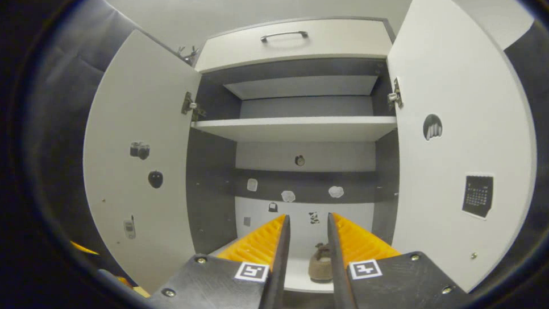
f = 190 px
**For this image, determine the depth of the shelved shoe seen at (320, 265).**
35.4 centimetres

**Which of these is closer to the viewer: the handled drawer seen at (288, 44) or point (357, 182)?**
the handled drawer seen at (288, 44)

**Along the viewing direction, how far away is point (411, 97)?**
21.4 centimetres

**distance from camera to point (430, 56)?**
13.5 centimetres

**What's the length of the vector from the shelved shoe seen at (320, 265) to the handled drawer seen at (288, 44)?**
59.7 centimetres

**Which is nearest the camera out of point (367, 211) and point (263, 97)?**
point (367, 211)

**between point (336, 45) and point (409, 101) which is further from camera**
point (336, 45)

